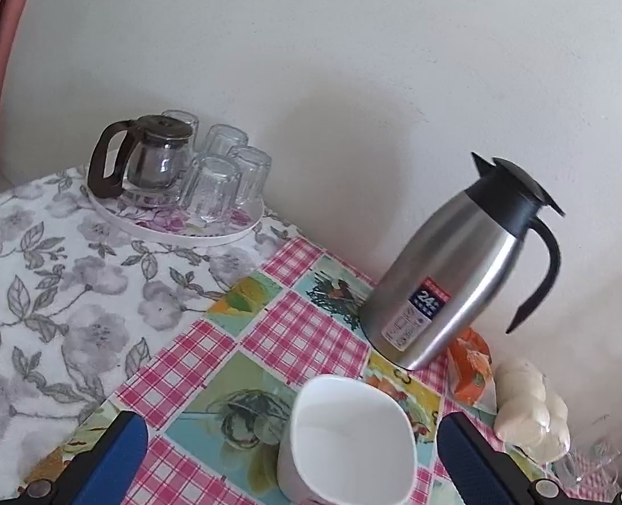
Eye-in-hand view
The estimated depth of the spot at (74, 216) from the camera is 360mm.
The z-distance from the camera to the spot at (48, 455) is 158mm.
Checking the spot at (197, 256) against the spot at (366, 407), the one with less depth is the spot at (366, 407).
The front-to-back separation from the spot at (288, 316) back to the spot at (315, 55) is 98mm.
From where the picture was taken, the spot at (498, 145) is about 436mm away.
